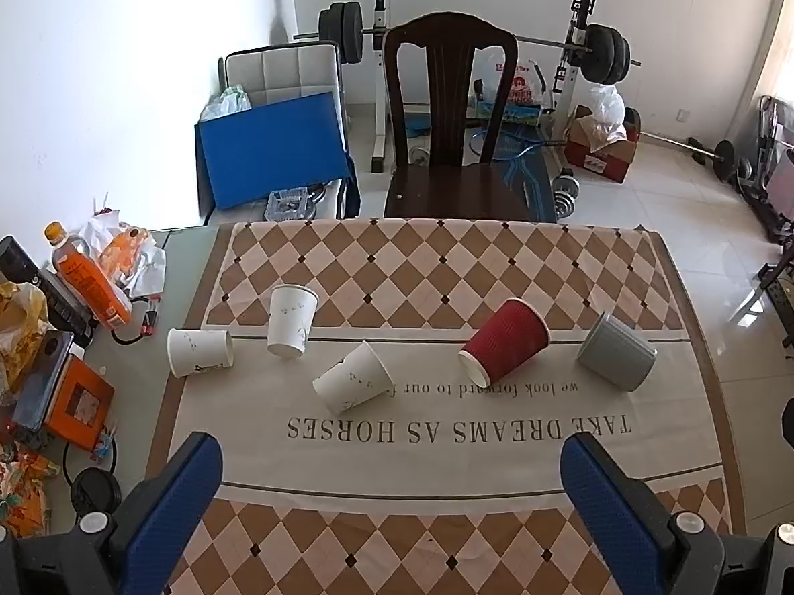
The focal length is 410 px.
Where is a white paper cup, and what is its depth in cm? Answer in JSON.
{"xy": [357, 379], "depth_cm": 51.7}
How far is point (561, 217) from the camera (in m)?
1.797
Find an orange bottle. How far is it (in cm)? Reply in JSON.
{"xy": [74, 260], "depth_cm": 49.7}
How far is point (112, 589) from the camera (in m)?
0.051
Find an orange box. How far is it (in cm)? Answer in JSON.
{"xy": [614, 157], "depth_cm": 190.1}
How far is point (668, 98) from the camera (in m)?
2.006
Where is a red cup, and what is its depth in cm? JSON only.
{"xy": [518, 330], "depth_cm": 53.1}
